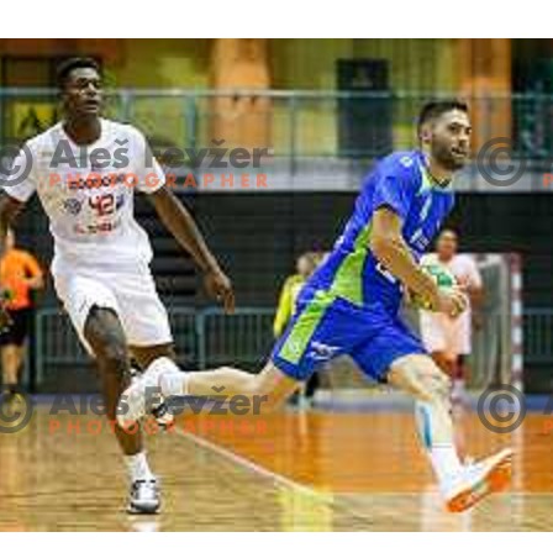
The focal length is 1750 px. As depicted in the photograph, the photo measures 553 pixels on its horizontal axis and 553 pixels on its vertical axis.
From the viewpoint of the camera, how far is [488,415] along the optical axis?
66.9 ft

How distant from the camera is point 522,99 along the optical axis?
1003 inches

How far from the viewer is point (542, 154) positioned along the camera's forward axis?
2570cm

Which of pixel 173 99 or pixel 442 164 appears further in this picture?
pixel 173 99

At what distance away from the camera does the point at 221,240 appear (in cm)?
2602

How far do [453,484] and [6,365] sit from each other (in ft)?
42.2

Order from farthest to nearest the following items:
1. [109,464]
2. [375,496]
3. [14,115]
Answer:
[14,115]
[109,464]
[375,496]

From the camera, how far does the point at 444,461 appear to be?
7.72 meters

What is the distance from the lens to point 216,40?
27.5m

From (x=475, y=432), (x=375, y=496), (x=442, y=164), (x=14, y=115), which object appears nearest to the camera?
(x=442, y=164)

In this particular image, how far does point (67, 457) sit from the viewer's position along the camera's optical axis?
45.1 ft

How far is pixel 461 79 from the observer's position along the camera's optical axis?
27.3 metres

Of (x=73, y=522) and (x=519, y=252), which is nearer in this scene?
(x=73, y=522)

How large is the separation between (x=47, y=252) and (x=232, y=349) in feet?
10.2

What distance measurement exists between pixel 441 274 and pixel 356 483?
11.3ft

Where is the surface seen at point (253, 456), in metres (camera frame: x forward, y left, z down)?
(13.75, 0.18, 1.41)

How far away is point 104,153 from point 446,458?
2628 millimetres

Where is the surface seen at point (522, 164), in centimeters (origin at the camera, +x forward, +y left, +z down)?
(2579, -362, -164)

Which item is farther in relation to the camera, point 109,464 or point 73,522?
point 109,464

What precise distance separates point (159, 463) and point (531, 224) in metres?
14.4

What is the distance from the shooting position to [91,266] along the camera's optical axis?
30.6 ft

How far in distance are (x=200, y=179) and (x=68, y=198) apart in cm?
1632

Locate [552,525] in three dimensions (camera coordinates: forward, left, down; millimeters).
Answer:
(8657, -1361, 1227)
